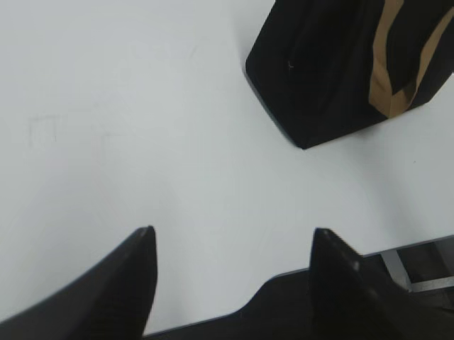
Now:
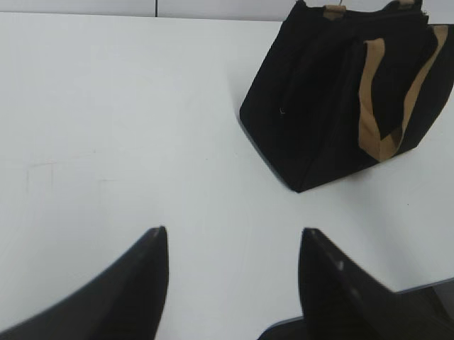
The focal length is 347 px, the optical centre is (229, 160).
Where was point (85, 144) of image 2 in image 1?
[86, 98]
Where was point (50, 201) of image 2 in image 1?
[54, 156]
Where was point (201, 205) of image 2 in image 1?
[205, 161]
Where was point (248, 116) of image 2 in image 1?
[255, 68]
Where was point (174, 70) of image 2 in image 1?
[176, 16]
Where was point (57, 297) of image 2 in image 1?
[67, 249]
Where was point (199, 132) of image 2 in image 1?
[203, 85]
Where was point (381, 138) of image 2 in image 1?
[393, 93]
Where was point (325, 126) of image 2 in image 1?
[335, 82]
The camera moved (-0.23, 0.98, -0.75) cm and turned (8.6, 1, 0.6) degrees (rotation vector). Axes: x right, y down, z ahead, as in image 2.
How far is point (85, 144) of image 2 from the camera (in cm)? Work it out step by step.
Match in image 1: (86, 98)
Lens distortion: small
With the camera's turn undone = (86, 98) rotated by (-8.6, -1, -0.6) degrees = (81, 152)
Parallax in y = 152 - 144 = 8 px, too small to triangulate
Depth ≈ 46.2 cm
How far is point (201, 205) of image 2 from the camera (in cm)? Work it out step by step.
Match in image 1: (205, 161)
Lens distortion: small
With the camera's turn undone = (205, 161) rotated by (-8.6, -1, -0.6) degrees = (199, 214)
Parallax in y = 214 - 205 = 9 px, too small to triangulate
Depth ≈ 42.4 cm
